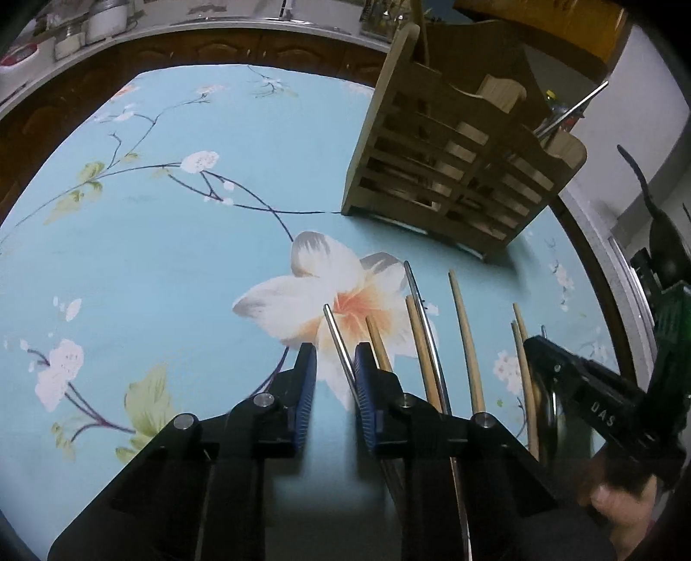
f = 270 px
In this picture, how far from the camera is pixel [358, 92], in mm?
352 mm
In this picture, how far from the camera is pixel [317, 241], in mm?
165 mm
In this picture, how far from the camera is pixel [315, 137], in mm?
235 mm
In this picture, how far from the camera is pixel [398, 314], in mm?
154 mm
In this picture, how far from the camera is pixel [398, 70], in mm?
99 mm
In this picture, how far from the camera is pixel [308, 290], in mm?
146 mm
